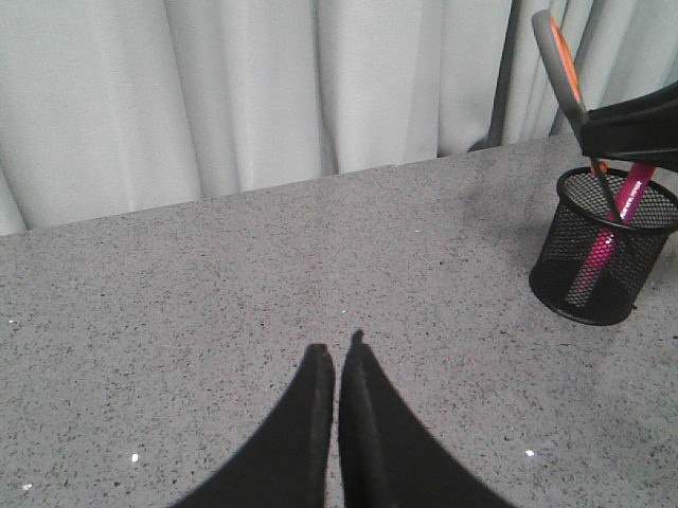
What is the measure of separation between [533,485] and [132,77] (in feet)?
1.350

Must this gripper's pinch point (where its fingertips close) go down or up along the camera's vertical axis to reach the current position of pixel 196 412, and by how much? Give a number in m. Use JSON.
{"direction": "down", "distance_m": 0.080}

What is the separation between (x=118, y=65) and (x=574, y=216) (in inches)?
14.57

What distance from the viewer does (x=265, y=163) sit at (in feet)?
1.768

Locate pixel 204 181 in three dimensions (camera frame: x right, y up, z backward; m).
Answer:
(-0.139, 0.053, -0.541)

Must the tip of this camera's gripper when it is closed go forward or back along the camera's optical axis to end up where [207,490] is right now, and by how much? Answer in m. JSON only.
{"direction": "back", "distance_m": 0.054}

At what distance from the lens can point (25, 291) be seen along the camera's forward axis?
1.341 feet

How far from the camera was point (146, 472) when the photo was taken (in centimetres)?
30.0

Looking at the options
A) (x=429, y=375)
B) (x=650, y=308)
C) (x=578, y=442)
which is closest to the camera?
(x=578, y=442)

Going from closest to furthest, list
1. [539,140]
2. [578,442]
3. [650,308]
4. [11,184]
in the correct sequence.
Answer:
[578,442] → [650,308] → [11,184] → [539,140]

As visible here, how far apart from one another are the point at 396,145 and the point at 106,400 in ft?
1.292

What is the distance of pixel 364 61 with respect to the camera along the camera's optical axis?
52.2 centimetres

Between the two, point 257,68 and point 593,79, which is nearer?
point 257,68

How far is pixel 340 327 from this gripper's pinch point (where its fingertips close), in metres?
0.282

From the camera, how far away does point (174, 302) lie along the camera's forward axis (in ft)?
1.337

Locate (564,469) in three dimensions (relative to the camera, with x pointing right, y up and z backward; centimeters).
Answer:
(13.2, -13.9, -31.1)

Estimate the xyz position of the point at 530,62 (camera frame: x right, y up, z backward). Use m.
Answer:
(0.226, 0.202, -0.625)

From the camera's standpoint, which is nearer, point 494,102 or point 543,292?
point 543,292

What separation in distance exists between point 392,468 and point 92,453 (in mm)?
298

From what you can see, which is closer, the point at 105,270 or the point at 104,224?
the point at 105,270

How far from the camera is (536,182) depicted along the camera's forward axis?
0.583 m

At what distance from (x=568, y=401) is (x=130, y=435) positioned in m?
0.279

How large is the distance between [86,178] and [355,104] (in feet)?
0.888

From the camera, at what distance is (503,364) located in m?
0.373

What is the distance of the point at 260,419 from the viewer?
1.082 ft

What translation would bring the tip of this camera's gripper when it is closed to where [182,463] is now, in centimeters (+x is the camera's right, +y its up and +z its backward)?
(-9.0, -10.0, -18.8)

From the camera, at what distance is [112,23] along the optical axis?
403 millimetres
